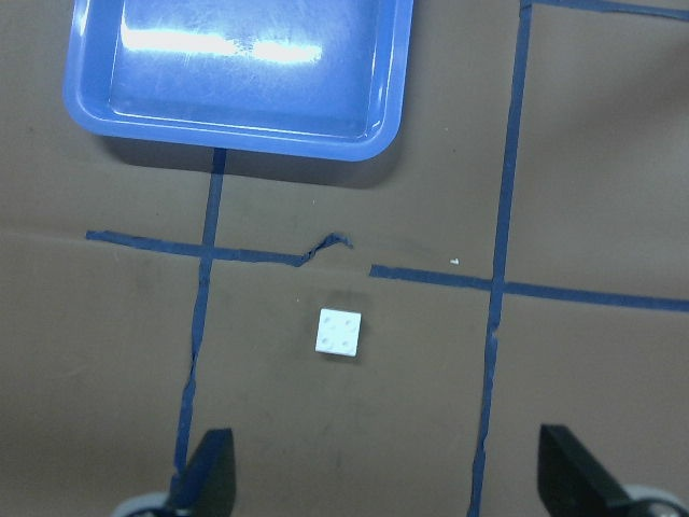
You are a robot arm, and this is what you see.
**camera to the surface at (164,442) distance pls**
Depth: 40.5 cm.

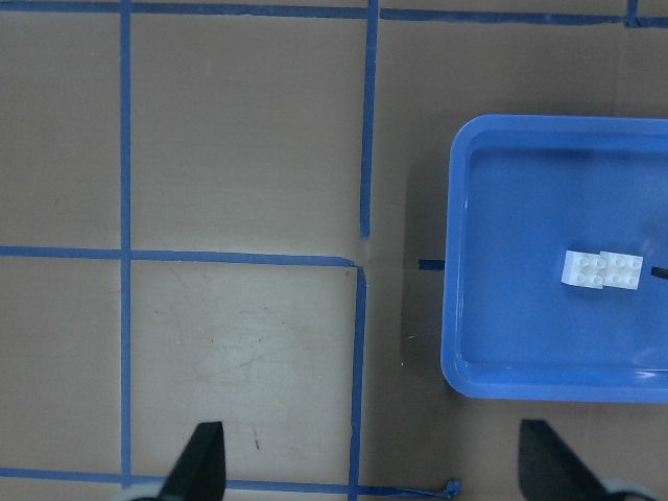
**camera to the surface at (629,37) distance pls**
Depth: 46.4 cm.

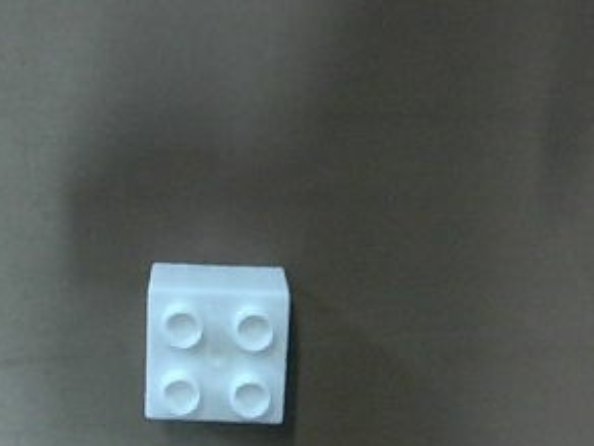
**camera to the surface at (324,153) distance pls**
Depth: 22.3 cm.

